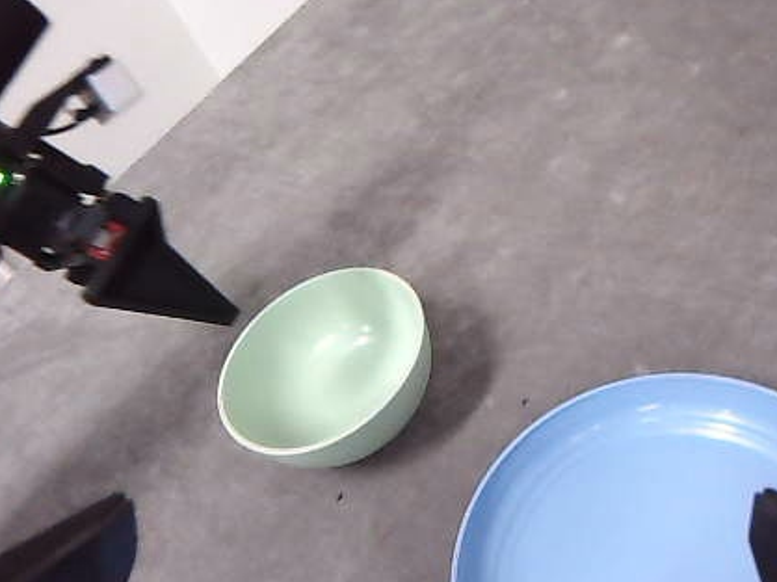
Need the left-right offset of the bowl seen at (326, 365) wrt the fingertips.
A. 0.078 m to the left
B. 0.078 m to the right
A
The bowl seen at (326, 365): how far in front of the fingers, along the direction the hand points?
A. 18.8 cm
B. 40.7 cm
B
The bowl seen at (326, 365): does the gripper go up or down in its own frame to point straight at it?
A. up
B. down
B
